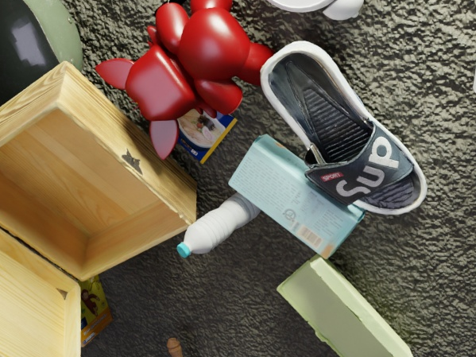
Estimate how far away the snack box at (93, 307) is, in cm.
124.2
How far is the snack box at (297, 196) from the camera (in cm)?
97.5
